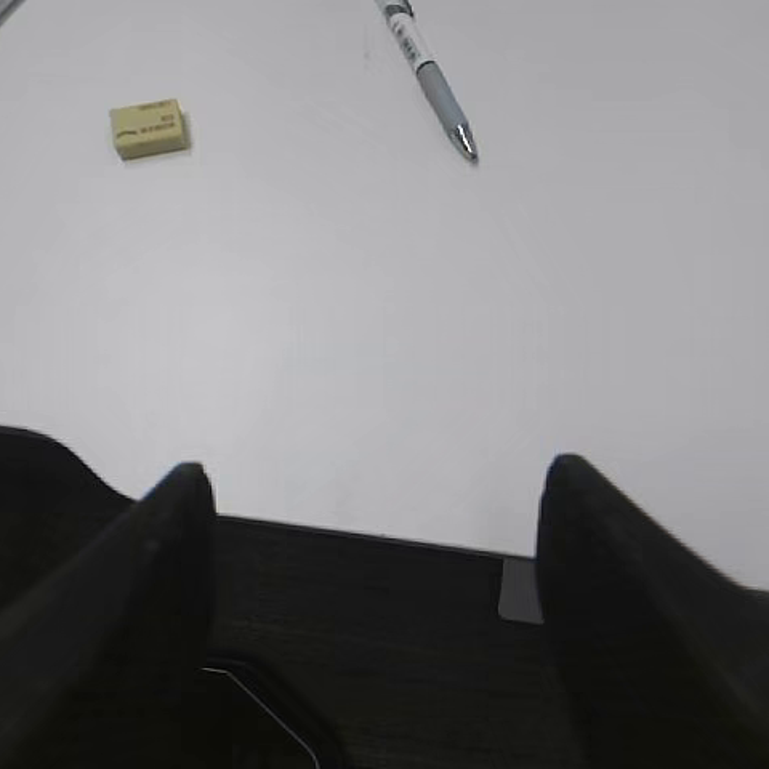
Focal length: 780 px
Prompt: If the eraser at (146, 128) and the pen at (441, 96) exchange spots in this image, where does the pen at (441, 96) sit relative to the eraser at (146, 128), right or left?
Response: Left

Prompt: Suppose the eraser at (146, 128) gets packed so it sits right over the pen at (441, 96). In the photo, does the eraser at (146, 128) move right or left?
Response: Right

